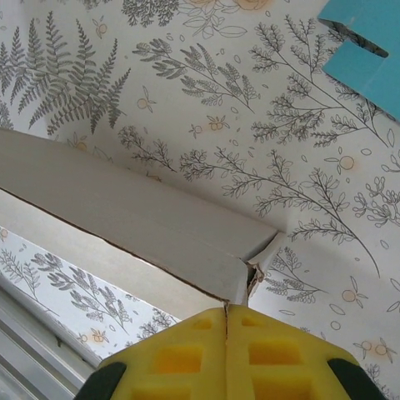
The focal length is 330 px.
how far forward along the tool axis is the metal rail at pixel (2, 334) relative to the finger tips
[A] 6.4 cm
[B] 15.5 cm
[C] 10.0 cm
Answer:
[B] 15.5 cm
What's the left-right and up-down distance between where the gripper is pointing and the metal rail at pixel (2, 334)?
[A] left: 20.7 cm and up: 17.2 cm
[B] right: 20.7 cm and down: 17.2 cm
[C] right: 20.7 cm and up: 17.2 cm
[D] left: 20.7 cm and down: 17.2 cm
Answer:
[D] left: 20.7 cm and down: 17.2 cm
